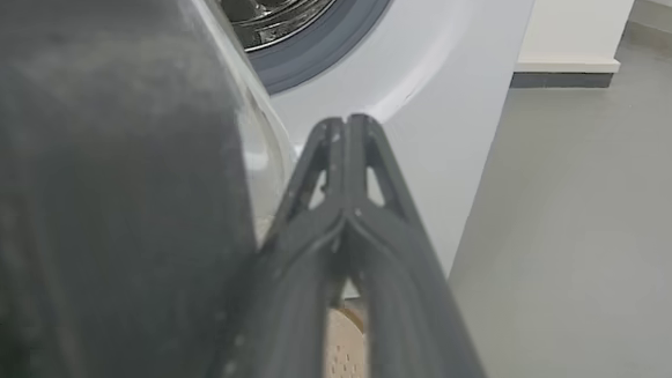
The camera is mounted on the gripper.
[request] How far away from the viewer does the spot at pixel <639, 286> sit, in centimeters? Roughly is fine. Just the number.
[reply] 87
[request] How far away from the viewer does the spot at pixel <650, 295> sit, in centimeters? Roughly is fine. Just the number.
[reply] 86
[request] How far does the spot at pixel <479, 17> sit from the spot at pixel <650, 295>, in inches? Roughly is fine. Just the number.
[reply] 23
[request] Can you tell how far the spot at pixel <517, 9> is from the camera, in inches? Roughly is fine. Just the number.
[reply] 21
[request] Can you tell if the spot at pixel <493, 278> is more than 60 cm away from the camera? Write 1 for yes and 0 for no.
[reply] 1
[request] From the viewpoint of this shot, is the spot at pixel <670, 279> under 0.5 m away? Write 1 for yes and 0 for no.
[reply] 0
